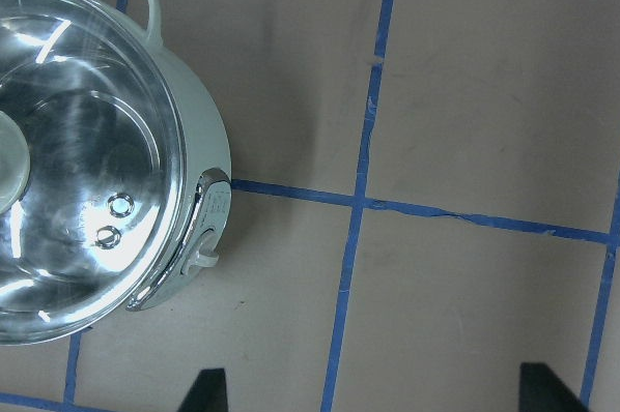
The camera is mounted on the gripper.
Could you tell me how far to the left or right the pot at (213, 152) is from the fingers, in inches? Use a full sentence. Measured sideways from the fingers, the position of the pot at (213, 152) is 4 inches to the left.
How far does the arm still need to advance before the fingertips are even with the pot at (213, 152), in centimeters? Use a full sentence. Projected onto the approach axis, the distance from the fingertips to the pot at (213, 152) comes to 22 centimeters.
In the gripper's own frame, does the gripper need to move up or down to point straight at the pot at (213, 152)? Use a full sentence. To aim directly at the pot at (213, 152), the end effector must shift, in its own frame, up.
